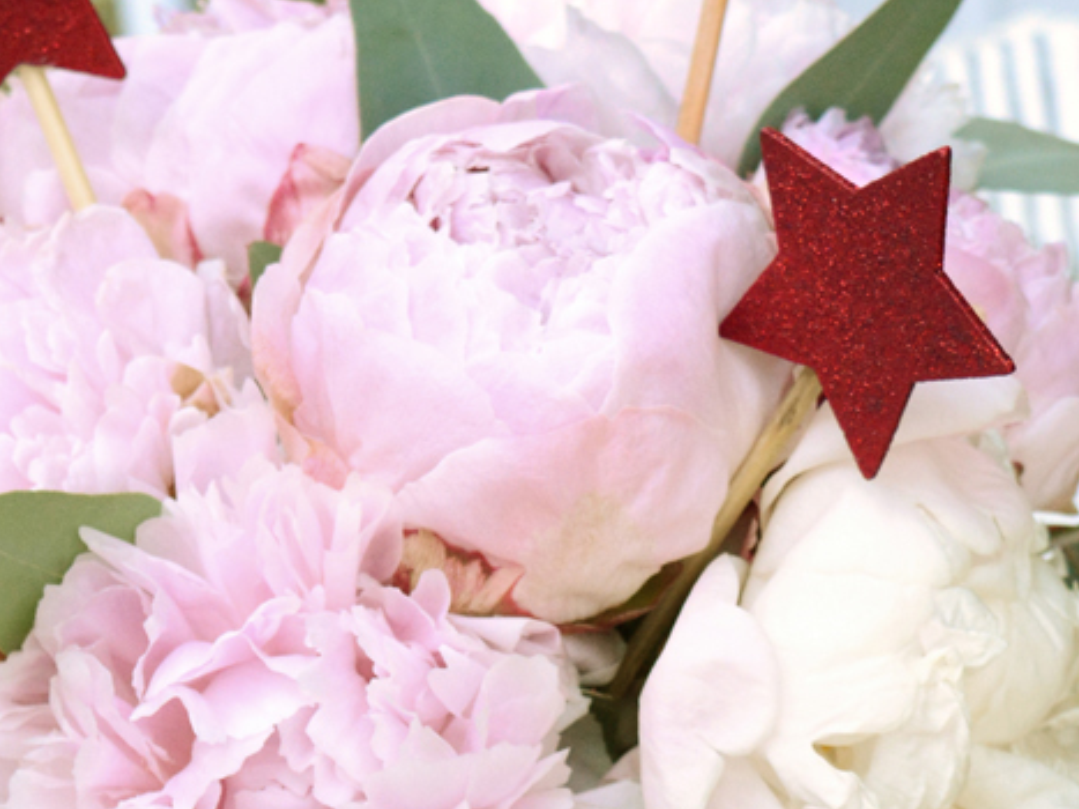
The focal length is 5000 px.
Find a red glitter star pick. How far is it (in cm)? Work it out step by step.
Location: (865, 292)
Opposite edges: (791, 139), (893, 444)
Apparent size = √((893 − 791)² + (444 − 139)²) = 322 px
Real size ≈ 4.7 cm
Distance from the camera = focal length × real size ÷ apparent size = 5000 × 4.7 ÷ 322 = 73.0 cm
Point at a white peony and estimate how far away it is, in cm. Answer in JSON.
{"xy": [881, 729], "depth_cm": 74.5}
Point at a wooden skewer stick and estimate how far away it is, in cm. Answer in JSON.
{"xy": [712, 21], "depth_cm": 80.8}
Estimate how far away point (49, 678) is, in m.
0.778
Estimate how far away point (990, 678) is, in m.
0.756
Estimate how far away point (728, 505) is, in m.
0.768
